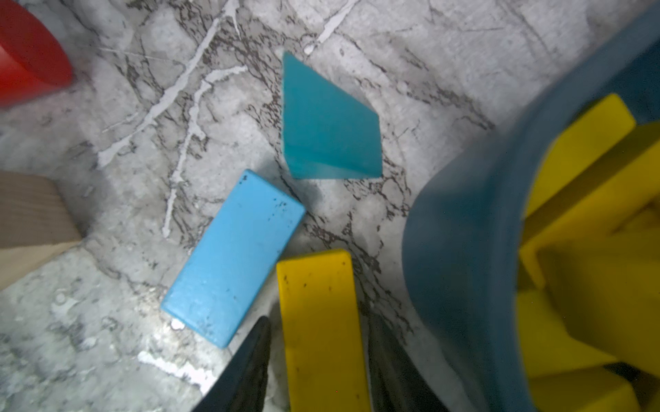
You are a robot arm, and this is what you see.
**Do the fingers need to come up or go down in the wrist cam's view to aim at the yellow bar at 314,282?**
up

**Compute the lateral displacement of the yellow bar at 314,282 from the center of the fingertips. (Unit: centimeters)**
left: 0.3 centimeters

